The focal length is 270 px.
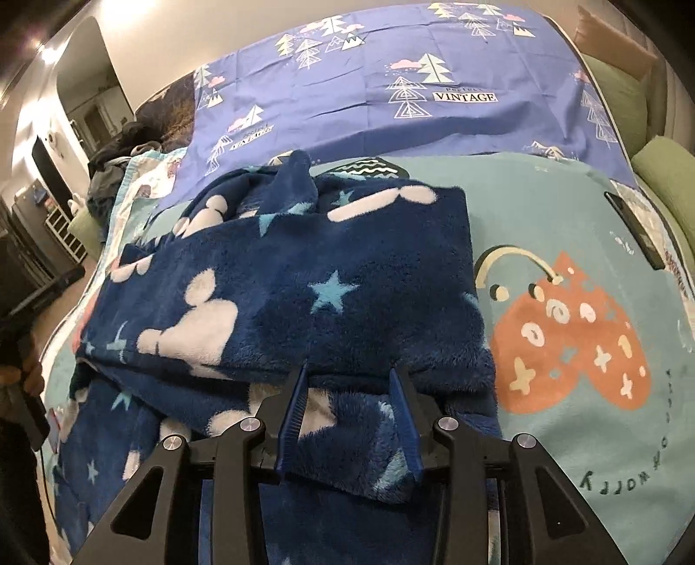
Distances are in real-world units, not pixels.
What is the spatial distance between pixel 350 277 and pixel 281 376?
60 millimetres

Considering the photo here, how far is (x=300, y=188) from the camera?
0.231m

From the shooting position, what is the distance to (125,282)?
0.215m

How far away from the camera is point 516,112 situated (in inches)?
16.35

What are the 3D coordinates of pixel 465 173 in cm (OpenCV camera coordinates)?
(14.1, -16.4, 27.9)

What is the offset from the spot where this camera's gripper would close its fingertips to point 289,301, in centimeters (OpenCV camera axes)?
(-3.2, -3.9, 0.7)

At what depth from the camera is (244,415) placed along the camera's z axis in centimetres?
12.2

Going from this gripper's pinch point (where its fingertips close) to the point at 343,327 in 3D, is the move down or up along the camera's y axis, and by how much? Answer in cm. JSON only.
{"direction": "up", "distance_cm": 2.7}

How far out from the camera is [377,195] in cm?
19.5

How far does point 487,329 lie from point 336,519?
0.131m

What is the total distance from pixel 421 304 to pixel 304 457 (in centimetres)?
9.0

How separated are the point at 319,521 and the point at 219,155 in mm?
892

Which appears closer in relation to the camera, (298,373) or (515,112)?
(298,373)

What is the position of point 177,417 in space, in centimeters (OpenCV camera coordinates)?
(-10.4, 6.7, 12.6)

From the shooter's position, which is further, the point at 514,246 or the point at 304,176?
the point at 304,176

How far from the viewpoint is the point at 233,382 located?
0.133m

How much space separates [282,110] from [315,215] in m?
0.685

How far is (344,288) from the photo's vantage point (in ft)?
0.441

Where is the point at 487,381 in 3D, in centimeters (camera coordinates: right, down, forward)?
(6.1, 3.4, 10.6)

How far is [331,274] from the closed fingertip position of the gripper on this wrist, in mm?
57

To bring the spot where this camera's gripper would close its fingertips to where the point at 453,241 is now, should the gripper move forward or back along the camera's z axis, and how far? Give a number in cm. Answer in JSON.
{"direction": "forward", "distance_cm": 2.7}

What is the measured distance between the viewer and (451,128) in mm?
453

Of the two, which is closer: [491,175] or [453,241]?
[453,241]

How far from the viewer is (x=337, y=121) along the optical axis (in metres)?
0.517

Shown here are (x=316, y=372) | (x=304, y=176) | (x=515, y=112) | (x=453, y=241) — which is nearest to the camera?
(x=316, y=372)

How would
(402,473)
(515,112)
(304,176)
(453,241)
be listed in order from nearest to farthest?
1. (402,473)
2. (453,241)
3. (304,176)
4. (515,112)

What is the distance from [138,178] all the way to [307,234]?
112.3cm
